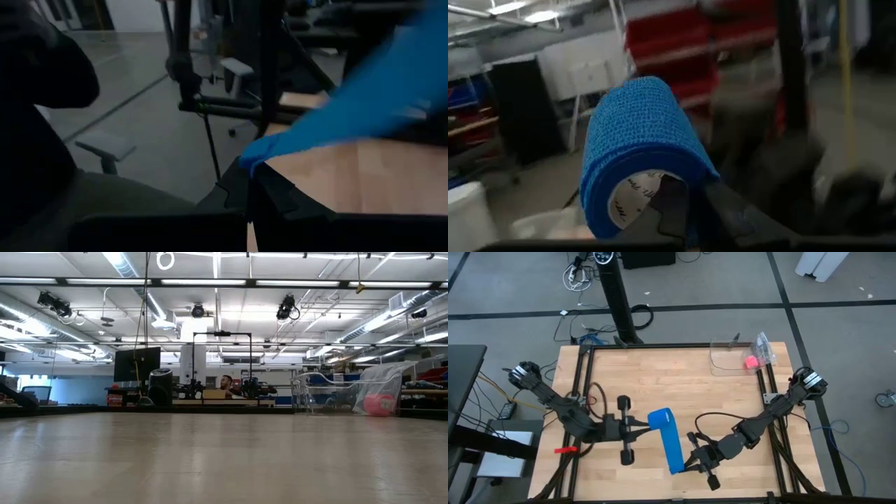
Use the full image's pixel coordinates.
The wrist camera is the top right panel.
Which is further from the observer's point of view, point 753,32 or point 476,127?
point 476,127

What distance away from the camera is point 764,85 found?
6.948 feet

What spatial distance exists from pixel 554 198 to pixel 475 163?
4.972 ft

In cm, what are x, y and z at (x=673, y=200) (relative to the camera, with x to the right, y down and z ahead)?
(0.0, 2.1, 7.6)

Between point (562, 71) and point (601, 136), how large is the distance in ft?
16.973

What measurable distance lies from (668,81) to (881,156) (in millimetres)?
2060

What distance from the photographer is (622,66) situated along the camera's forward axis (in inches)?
189.34

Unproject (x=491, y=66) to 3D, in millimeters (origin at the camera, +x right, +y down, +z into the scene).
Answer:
(-2761, -912, 4198)

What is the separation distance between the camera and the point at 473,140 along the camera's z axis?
11.861 feet

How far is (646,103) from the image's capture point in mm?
121

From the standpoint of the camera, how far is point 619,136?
3.90 inches

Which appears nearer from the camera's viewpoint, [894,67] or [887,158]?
[887,158]

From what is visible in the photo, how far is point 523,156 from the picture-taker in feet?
14.132

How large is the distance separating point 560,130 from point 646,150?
5202mm

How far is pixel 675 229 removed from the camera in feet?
0.200

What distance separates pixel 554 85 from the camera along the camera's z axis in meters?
4.880
